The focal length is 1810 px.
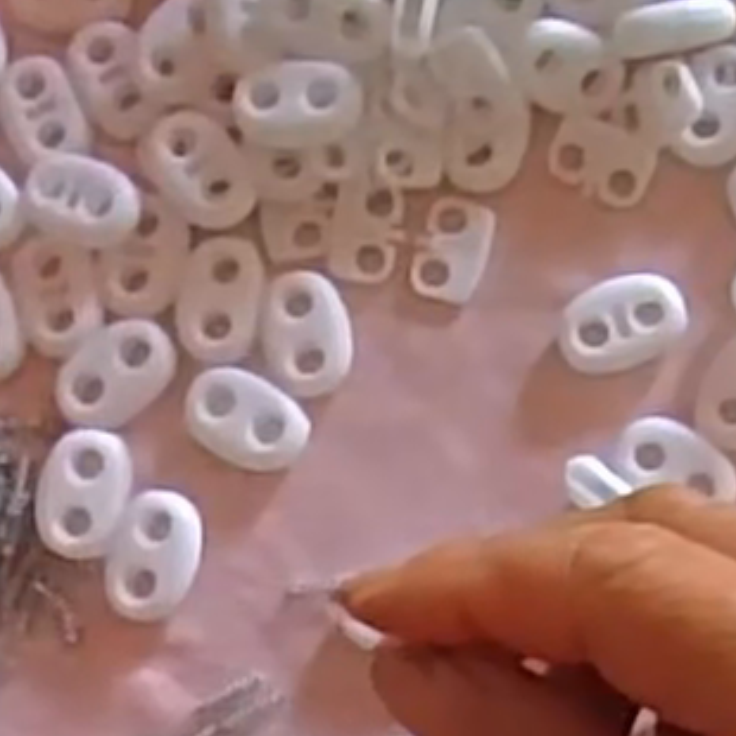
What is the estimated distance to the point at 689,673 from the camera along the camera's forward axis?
21.5 centimetres

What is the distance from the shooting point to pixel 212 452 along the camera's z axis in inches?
12.61

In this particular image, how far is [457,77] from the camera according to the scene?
12.50 inches

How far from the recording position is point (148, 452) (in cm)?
32.4

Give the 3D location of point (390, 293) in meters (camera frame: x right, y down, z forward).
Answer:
(0.004, -0.013, 0.324)

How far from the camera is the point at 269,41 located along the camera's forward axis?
321mm

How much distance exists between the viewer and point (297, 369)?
31.9 centimetres

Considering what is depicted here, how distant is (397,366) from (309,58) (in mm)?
55

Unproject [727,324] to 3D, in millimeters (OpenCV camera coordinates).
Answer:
(62, -8, 310)

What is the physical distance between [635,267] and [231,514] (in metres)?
0.08

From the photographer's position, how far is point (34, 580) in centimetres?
32.1

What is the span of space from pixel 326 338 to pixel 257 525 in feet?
0.12

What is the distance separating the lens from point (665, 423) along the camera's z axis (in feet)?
1.00

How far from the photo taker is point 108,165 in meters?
0.33

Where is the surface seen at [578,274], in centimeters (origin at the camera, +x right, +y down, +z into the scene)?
(3.7, -1.7, 31.8)
